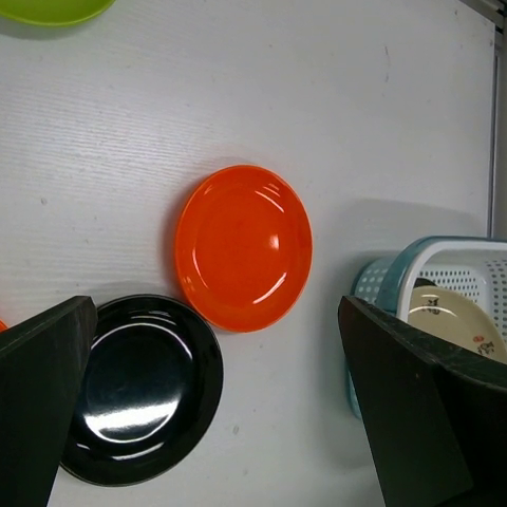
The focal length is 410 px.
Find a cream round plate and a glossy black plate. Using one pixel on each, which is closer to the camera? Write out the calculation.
Cream round plate: pixel (440, 312), depth ≈ 50.5 cm
Glossy black plate: pixel (147, 404), depth ≈ 33.7 cm
Depths: 33.7 < 50.5
Closer to the camera: glossy black plate
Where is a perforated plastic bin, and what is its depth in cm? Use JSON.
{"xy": [506, 277], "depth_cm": 59.7}
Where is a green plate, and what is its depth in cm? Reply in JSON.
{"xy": [24, 15], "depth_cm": 27.6}
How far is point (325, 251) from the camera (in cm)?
45.0
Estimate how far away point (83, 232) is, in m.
0.31
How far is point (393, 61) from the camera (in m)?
0.50
